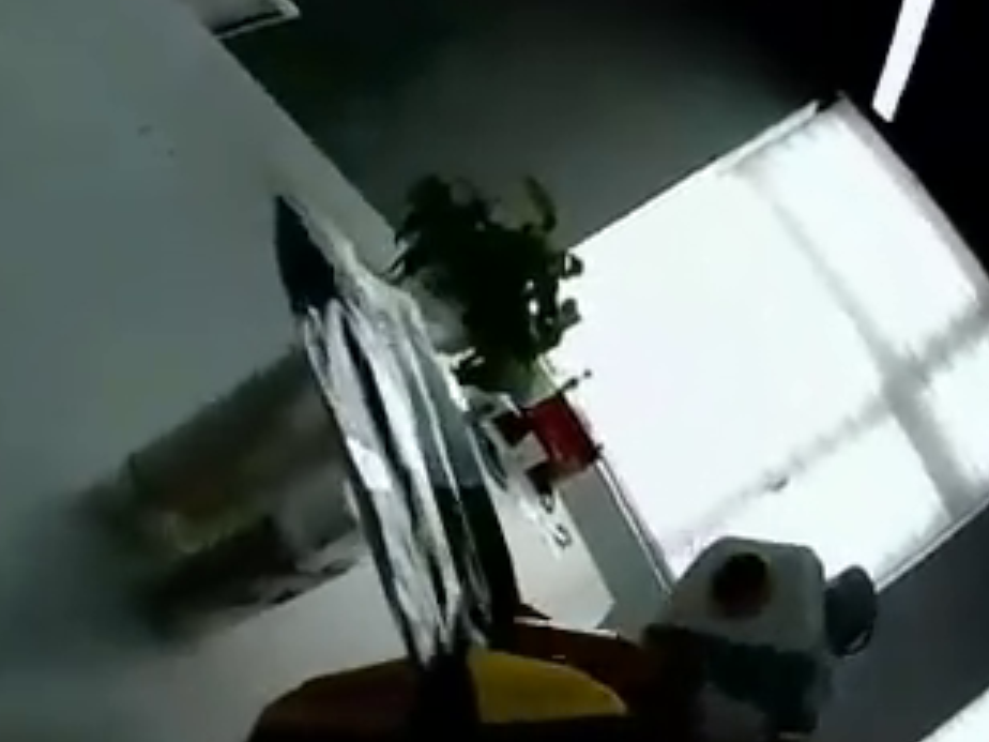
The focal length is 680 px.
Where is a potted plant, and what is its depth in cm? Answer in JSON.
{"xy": [492, 268], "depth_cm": 106.6}
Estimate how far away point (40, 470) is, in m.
0.267
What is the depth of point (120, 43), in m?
0.645
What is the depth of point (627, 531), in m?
2.322
